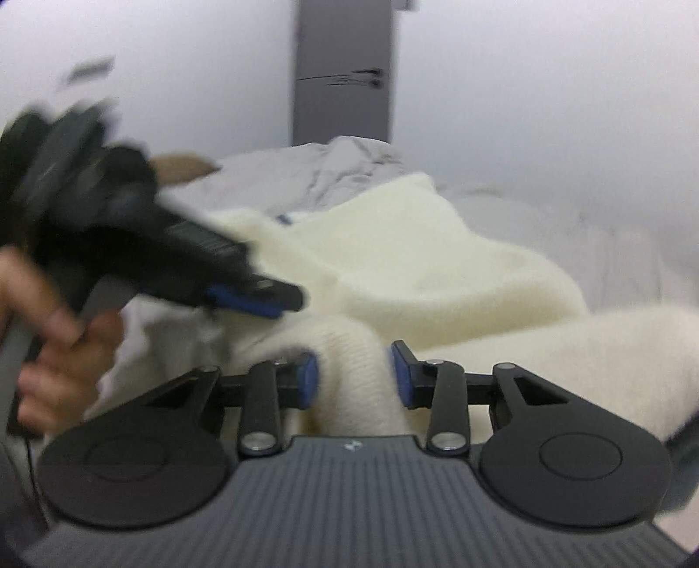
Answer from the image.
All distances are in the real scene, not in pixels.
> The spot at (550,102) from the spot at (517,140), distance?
0.219 meters.
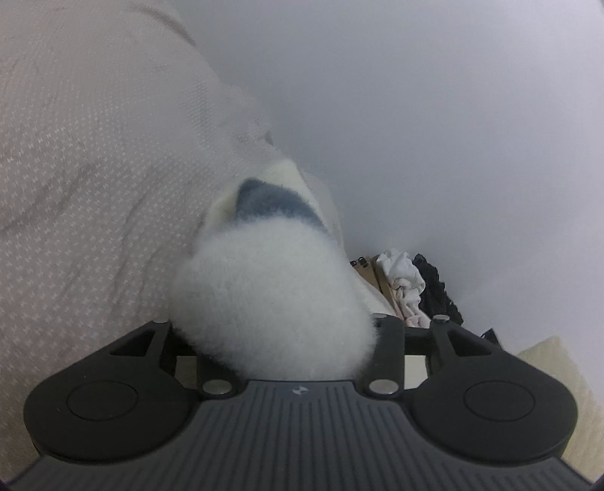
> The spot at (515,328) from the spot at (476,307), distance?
0.262 meters.
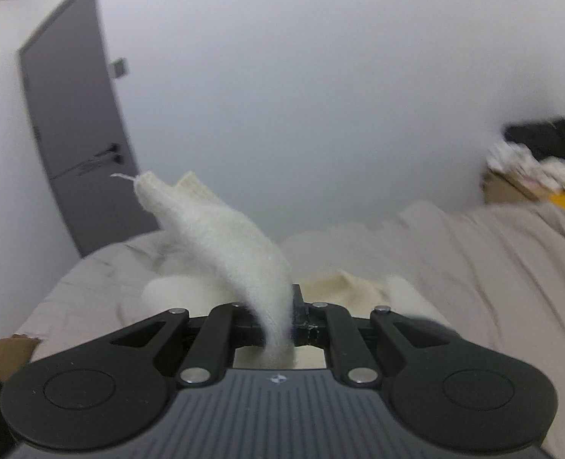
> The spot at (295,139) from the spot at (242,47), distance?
0.427 meters.
